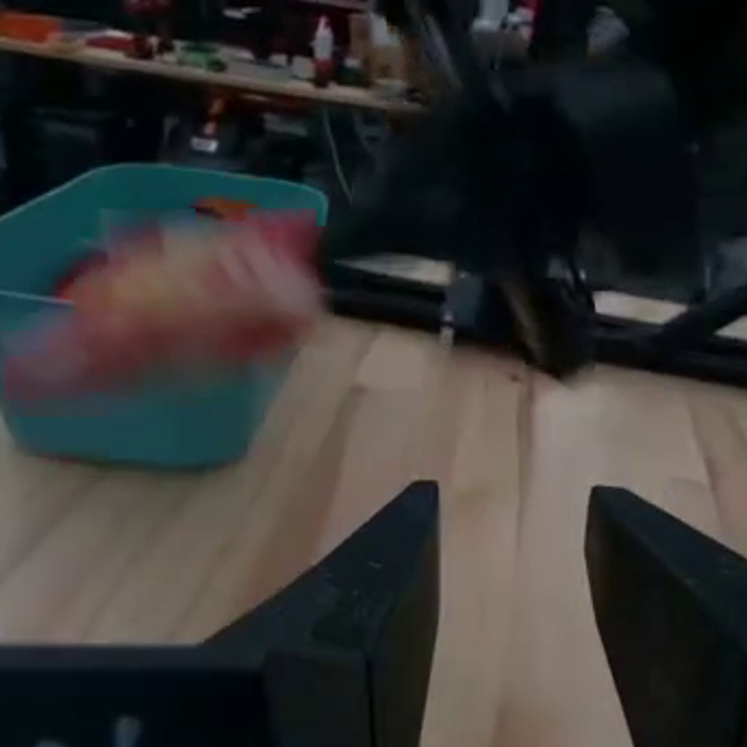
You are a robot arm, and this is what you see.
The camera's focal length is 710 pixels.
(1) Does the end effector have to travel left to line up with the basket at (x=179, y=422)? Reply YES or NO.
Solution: YES.
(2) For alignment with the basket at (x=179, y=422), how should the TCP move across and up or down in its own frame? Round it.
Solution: 18 cm left, then 10 cm down.
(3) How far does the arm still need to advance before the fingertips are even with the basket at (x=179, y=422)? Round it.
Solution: 29 cm.
